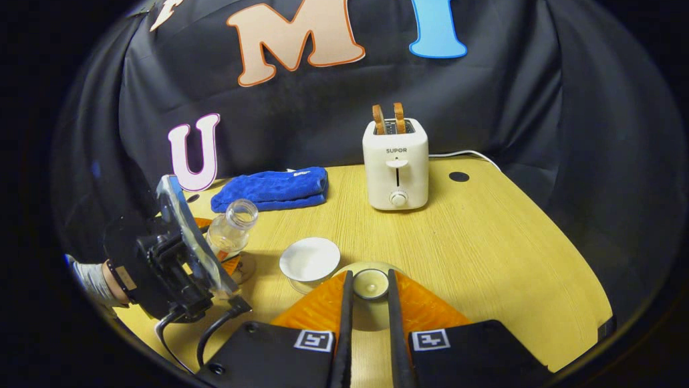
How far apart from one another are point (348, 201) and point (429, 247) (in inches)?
9.13

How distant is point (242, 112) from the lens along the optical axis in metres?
0.612

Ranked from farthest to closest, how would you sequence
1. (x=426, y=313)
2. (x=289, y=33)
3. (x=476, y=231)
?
(x=289, y=33) > (x=476, y=231) > (x=426, y=313)

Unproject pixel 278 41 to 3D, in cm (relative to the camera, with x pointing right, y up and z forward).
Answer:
(-21.2, 48.5, 44.1)

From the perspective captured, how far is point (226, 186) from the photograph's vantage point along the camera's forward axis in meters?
0.595

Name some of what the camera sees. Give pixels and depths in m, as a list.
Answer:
- wooden table (498, 251): 0.266 m
- folded blue towel (271, 188): 0.573 m
- open white teacup (309, 259): 0.285 m
- cream teacup lid (371, 283): 0.131 m
- white toaster (395, 160): 0.358 m

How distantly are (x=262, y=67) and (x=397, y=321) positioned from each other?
704 mm

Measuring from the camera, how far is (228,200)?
0.544m

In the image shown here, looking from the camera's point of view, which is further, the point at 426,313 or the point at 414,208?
the point at 414,208

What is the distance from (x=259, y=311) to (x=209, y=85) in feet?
2.516

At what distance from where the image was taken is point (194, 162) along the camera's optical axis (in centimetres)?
71.6

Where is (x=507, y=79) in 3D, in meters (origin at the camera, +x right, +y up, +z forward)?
(0.445, 0.364, 0.381)

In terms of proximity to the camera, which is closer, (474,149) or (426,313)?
(426,313)

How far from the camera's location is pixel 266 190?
569mm

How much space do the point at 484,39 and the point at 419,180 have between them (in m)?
0.510

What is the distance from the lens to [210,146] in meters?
0.664

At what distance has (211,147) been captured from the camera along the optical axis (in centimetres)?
66.4

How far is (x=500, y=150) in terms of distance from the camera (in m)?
0.520
